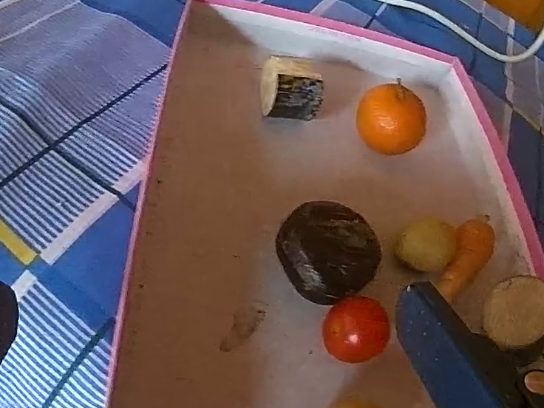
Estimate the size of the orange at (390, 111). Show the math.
Actual size ≈ 3.7 cm
Edges: (387, 83), (395, 154)
Size in pixels = √((395 - 387)² + (154 - 83)²) = 71 px
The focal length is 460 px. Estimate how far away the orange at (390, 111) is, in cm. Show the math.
Depth = focal length · actual size / size in pixels = 460 · 3.7 / 71 = 24.0 cm
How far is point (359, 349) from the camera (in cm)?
14.4
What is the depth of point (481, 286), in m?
0.188
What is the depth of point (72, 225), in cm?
18.1
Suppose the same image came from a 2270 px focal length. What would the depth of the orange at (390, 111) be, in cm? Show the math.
Depth = focal length · actual size / size in pixels = 2270 · 3.7 / 71 = 118.3 cm
